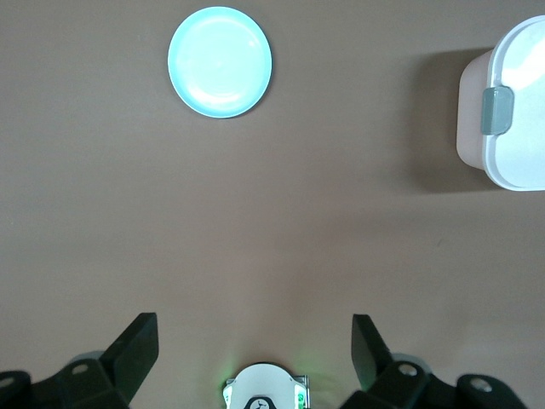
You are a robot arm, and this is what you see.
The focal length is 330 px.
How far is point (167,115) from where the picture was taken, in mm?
The depth is 623 mm.

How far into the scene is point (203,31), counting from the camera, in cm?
The camera is 57.9 cm from point (203,31).

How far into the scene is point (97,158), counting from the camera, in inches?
25.4 in or so.

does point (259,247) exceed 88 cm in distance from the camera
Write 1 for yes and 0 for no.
0

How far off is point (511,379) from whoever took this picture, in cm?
Estimated at 74.2 cm.

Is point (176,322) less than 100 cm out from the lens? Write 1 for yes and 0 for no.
1

